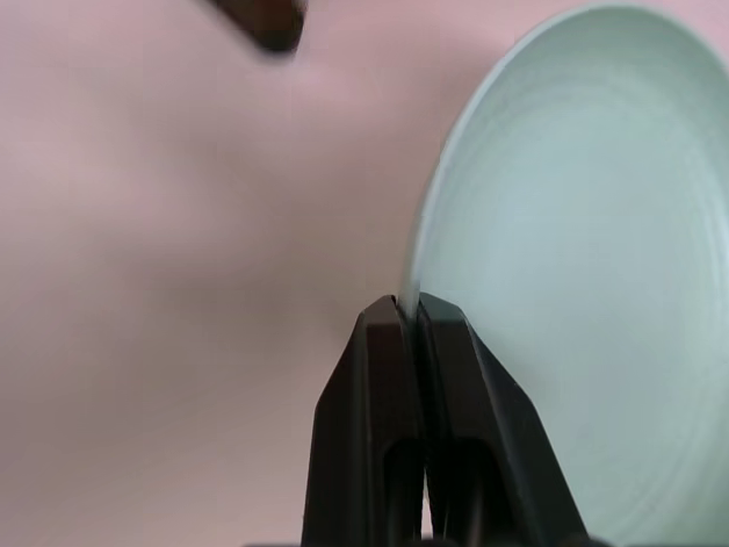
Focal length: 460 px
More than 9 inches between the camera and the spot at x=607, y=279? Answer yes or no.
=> No
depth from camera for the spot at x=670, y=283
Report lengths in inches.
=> Approximately 6.8 inches
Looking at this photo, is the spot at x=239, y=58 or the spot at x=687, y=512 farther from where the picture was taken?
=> The spot at x=239, y=58
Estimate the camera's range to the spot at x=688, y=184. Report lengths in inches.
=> Approximately 6.7 inches
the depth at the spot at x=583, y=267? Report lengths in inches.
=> Approximately 5.8 inches
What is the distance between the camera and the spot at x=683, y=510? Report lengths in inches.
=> Approximately 6.2 inches
